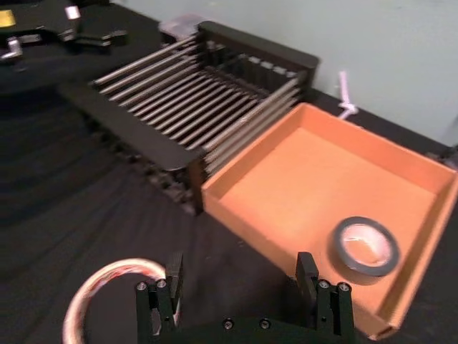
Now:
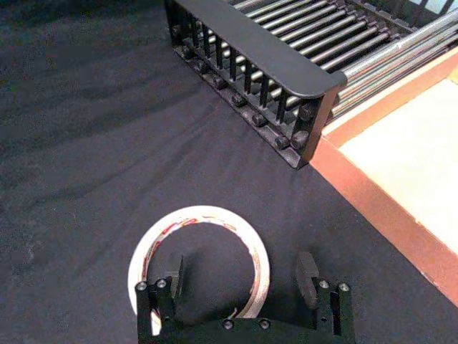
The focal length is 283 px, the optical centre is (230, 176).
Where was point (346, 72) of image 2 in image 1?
[206, 146]
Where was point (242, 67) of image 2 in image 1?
hidden
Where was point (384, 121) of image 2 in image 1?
[258, 167]
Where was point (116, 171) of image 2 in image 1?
[48, 248]
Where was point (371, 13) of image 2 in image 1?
[243, 86]
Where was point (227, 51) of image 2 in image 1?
hidden
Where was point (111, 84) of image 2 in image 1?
[38, 173]
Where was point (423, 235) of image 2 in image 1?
[276, 247]
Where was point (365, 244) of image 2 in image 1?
[248, 262]
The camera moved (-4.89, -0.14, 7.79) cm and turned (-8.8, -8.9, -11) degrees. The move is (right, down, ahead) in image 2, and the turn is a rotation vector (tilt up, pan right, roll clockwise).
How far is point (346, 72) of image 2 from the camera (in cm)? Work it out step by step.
Same point in image 1: (206, 146)
Lens distortion: small
With the camera's turn undone = (206, 146) rotated by (8.8, 8.9, 11) degrees = (260, 101)
Shift in x = 260 − 346 = -86 px
Pixels from centre = 260 − 230 = 30 px
Depth = (focal length × move right − pixels from centre × move ahead) / shift = (283 × (-4.89) − 30 × 7.79) / (-86) = (-1383.87 − 233.7) / (-86) = -1617.57 / (-86) = 18.8 cm
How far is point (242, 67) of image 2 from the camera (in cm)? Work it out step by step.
Same point in image 1: hidden, so can't triangulate
Depth ≈ 29.6 cm
